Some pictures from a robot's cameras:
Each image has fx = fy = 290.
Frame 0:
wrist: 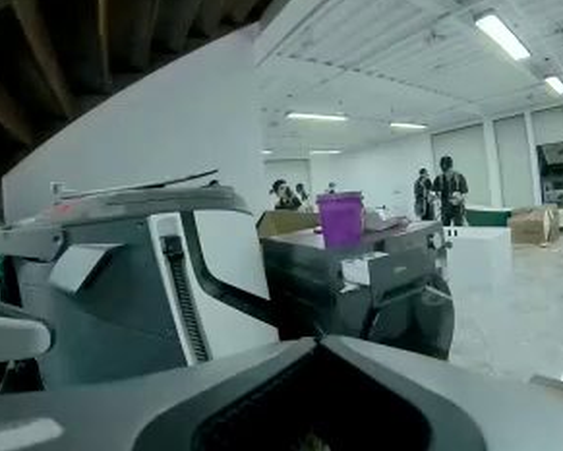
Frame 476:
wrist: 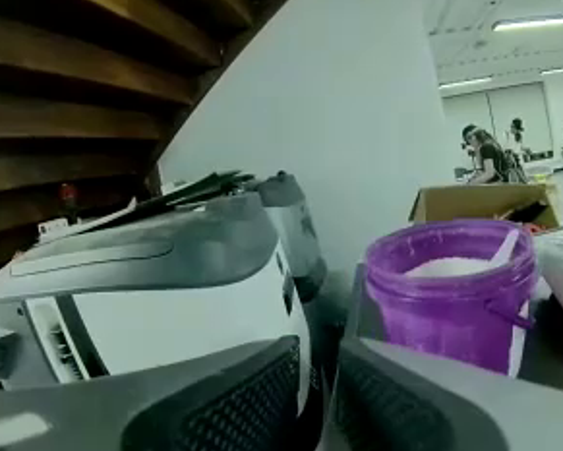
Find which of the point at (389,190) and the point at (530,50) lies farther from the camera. point at (530,50)
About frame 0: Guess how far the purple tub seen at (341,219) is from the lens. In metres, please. 0.94
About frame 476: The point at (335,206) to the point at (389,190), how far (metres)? 0.32
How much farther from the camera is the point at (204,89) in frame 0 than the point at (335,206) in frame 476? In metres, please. 0.41
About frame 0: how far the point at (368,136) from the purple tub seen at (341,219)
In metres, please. 4.27
